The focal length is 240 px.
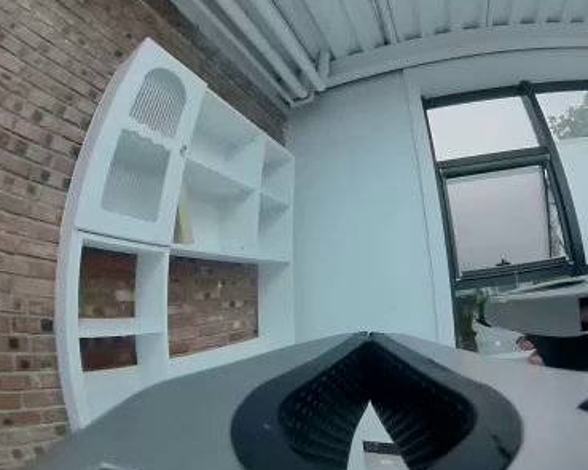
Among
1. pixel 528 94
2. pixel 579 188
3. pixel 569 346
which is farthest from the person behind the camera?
pixel 528 94

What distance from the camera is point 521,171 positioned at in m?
1.220

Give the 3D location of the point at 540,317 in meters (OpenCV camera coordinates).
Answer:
(0.158, 0.063, 0.103)

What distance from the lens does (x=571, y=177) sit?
3.070 feet

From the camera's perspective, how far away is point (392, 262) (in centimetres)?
134.2

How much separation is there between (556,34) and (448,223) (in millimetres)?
1770

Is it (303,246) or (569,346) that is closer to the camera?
(569,346)

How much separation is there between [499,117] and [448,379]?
7.196 feet

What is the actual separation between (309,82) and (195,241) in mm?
1446

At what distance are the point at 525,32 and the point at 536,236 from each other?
1599 millimetres

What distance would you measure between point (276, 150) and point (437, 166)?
3.729 ft

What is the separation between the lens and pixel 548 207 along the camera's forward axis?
108.7 cm

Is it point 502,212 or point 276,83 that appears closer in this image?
point 502,212

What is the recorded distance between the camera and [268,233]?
1460mm

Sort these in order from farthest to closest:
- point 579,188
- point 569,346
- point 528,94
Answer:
1. point 528,94
2. point 579,188
3. point 569,346

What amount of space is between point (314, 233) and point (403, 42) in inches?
65.28

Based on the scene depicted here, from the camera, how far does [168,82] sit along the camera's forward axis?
777 mm

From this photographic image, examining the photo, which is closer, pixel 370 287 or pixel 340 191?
pixel 370 287

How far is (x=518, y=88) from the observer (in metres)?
1.175

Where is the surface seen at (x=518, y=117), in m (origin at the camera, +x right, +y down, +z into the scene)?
(1.699, -0.936, 1.197)

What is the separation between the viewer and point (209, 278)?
1300mm

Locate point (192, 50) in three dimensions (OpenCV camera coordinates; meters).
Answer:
(-0.660, -1.025, 1.199)

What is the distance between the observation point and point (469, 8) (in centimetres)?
96.3
